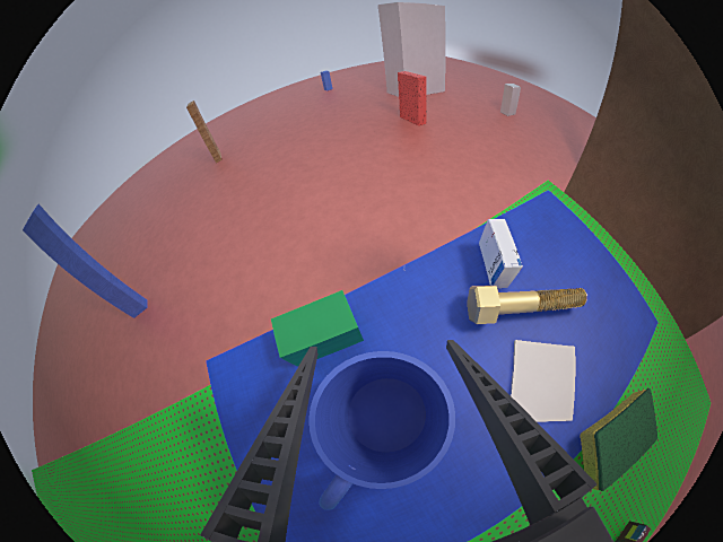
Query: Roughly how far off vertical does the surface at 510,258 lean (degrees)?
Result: 89 degrees
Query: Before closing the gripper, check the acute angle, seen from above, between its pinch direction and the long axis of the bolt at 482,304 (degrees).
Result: 5 degrees
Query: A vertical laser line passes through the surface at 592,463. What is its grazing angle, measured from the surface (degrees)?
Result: 1 degree
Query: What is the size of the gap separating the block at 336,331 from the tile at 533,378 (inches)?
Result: 5.3 in
